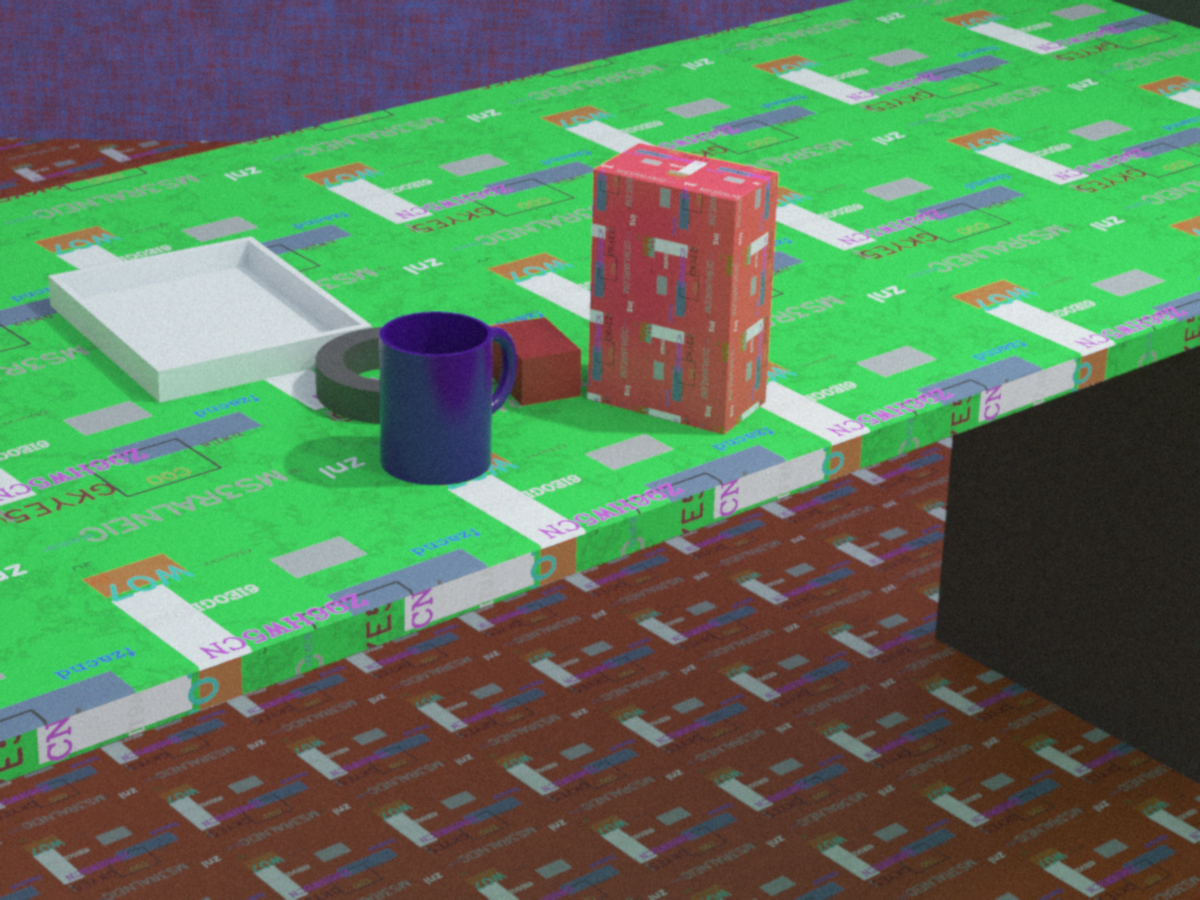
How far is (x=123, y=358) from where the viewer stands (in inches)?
78.81

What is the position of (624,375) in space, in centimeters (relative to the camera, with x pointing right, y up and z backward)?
(1.7, 5.1, -195.9)

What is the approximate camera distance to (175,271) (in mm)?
2146

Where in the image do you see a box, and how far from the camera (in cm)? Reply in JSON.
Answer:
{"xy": [681, 286], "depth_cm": 190.9}

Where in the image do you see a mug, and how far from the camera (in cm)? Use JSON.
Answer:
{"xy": [440, 395], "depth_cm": 182.9}

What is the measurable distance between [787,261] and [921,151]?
11.36 inches

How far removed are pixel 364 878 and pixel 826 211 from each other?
920mm

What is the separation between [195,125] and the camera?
15.648 ft

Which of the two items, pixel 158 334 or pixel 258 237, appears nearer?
pixel 158 334

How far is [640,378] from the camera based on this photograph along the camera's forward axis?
1.953 metres

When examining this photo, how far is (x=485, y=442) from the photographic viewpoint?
1867 mm

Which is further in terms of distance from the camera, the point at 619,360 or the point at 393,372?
the point at 619,360

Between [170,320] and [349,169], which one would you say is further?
[349,169]

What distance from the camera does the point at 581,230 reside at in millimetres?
2269

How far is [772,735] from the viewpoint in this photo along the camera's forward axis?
3.124 meters

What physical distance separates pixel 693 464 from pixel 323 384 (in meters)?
0.262

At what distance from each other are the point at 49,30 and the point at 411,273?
2680 mm

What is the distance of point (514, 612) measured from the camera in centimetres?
335.7

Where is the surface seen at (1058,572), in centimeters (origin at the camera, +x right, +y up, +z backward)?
(50.0, -13.4, -313.9)
